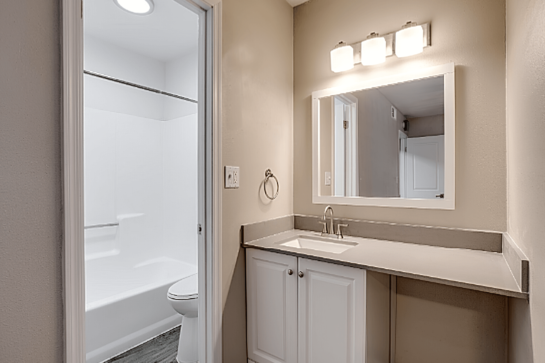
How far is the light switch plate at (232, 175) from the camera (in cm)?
176.2
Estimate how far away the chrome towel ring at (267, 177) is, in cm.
203.1
